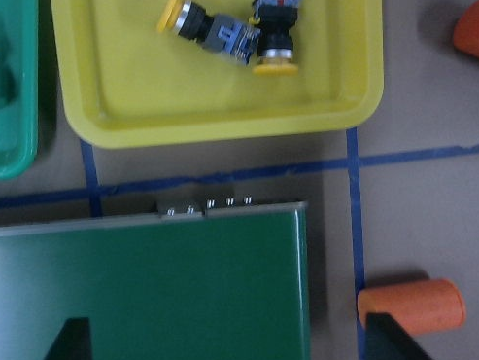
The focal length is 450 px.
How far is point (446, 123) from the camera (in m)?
0.44
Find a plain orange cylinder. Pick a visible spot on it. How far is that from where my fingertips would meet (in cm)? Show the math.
Where the fingertips would meet: pixel (224, 325), depth ≈ 16.0 cm
Plain orange cylinder: pixel (427, 306), depth ≈ 41.3 cm
Ahead = object depth − fingertip depth = 41.3 − 16.0 = 25.3 cm
Right of the fingertips ≈ 20.5 cm
Down from the fingertips ≈ 7.4 cm
Distance = √(ahead² + right² + down²) = √(25.3² + 20.5² + 7.4²) = 33.4 cm
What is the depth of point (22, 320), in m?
0.35
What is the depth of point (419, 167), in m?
0.45
